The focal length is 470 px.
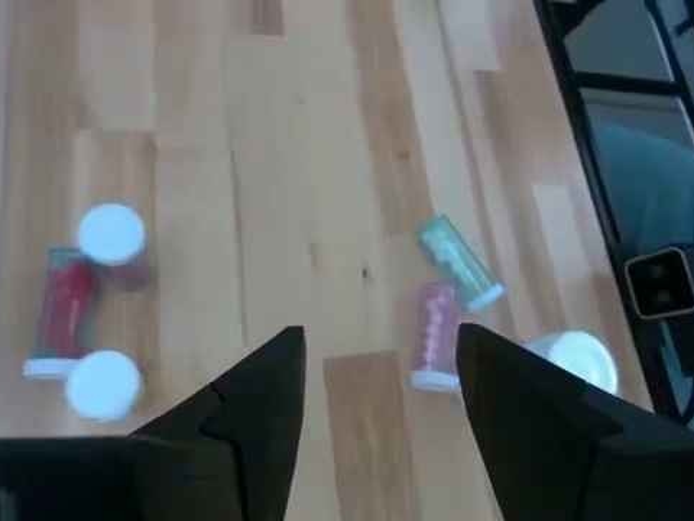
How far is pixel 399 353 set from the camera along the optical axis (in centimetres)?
28.5

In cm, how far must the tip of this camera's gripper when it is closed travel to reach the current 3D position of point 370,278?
18.5

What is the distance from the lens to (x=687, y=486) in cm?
4.5

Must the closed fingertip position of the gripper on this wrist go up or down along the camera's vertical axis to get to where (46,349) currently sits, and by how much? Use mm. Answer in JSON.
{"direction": "down", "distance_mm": 21}

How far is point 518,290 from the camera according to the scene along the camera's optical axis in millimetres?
324

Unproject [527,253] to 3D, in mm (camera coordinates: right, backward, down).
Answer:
(128, -335, -5)

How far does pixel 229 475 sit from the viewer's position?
5.6 centimetres

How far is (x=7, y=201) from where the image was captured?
0.245 meters

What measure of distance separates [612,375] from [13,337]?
0.293 metres

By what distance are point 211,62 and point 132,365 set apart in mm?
211

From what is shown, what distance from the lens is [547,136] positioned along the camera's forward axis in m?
0.375

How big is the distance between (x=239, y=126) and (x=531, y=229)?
0.711ft

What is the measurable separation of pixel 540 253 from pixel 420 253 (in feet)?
0.313

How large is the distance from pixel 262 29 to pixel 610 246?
30.2 cm

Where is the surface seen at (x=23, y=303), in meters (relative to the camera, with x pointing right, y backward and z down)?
(-0.165, -0.233, 0.022)

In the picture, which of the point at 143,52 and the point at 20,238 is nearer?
the point at 20,238

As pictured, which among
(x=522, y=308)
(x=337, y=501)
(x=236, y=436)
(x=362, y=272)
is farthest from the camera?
(x=522, y=308)

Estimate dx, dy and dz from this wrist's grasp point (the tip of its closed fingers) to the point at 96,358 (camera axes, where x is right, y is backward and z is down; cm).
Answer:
(-10.7, -7.2, 1.8)

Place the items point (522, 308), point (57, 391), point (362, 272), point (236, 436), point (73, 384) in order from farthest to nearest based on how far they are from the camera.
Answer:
point (522, 308)
point (362, 272)
point (57, 391)
point (73, 384)
point (236, 436)

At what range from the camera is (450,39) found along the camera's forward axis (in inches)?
14.80

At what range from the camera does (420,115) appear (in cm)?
34.4

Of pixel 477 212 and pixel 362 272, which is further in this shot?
pixel 477 212

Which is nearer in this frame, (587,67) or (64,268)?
(64,268)

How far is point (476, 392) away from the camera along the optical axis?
0.094m

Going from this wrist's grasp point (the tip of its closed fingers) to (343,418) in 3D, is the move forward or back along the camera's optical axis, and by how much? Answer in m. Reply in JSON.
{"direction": "forward", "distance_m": 0.154}

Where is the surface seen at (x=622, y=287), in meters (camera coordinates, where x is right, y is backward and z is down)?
(0.202, -0.345, 0.020)

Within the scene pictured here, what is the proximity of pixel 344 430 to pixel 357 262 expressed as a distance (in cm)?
10.0
